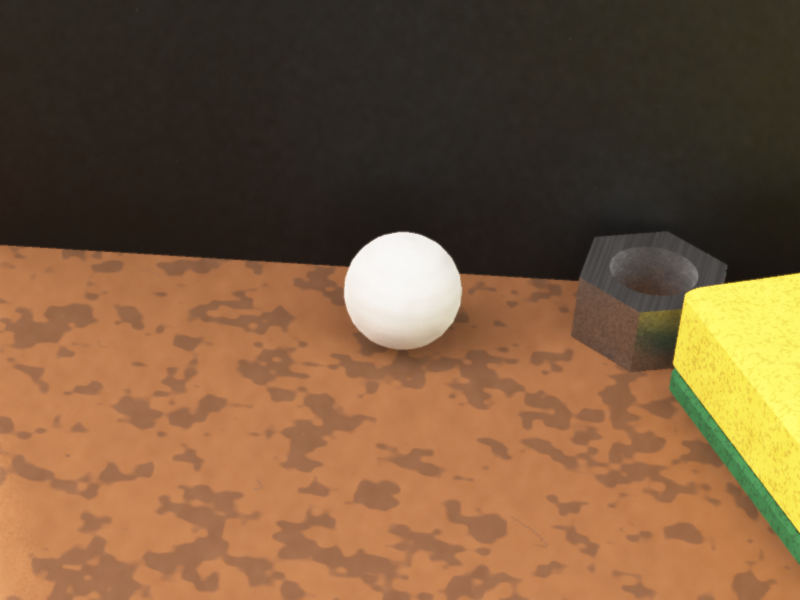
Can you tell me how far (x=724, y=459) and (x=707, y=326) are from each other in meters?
0.030

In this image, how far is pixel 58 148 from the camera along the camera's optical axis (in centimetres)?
66.3

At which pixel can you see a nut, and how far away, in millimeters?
[639, 296], 653 millimeters

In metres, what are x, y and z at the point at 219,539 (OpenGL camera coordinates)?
(-0.038, -0.050, -0.593)

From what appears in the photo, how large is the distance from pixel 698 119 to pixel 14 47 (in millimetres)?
160

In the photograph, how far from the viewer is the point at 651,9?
2.119 ft

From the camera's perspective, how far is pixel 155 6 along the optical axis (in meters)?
0.643

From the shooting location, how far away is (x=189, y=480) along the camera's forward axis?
1.996ft

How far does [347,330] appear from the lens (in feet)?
2.168

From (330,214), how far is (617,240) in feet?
0.225

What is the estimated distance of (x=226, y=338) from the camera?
65.4 centimetres

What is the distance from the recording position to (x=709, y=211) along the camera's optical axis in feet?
2.220

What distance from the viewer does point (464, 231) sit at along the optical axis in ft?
2.225

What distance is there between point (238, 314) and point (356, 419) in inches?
1.87

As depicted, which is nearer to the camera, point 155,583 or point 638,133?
point 155,583

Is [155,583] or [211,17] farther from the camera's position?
[211,17]

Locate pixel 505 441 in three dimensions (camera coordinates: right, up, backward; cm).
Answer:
(2.3, -3.2, -63.0)
